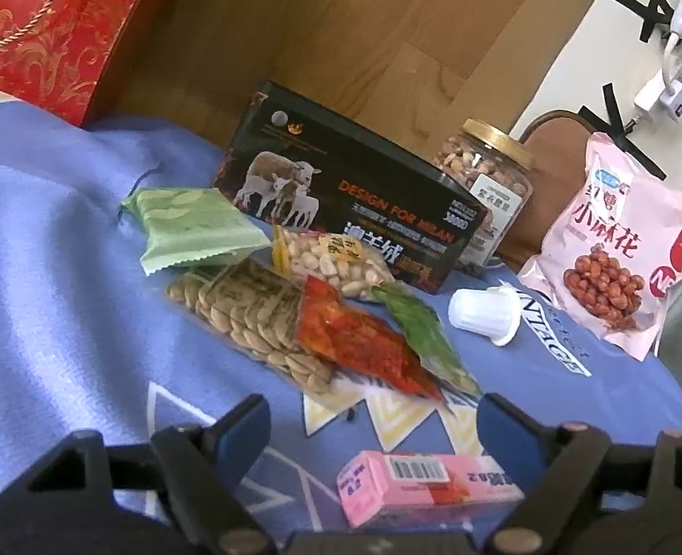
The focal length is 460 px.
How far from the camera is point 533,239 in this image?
1.916 feet

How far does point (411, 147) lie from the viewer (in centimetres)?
52.0

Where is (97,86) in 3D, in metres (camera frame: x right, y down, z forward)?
(-0.189, -0.146, 0.299)

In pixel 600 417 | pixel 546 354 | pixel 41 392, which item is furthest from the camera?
pixel 546 354

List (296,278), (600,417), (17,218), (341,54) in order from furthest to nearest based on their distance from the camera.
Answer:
(341,54), (600,417), (296,278), (17,218)

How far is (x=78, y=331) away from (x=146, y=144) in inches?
8.72

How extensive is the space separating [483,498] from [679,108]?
1.934 ft

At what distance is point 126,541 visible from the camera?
5.5 centimetres

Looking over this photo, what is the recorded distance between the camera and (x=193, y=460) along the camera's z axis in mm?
83

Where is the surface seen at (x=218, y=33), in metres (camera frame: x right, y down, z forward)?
(-0.126, -0.243, 0.407)

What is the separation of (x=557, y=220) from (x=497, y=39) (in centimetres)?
25.0

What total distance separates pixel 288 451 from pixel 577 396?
27.9 centimetres

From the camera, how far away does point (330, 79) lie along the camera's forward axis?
45.8cm

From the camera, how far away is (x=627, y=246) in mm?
497

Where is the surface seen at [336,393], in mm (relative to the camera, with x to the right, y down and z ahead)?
(-2, 52, 207)

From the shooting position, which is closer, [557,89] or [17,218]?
[17,218]

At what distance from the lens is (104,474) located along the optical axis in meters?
0.072

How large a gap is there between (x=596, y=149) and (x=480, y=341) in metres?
0.359

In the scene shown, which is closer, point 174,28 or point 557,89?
point 174,28

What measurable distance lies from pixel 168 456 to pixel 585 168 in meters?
0.598

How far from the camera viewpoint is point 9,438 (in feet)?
0.347

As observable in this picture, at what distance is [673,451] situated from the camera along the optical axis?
6.9 cm

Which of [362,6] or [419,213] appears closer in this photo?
[419,213]
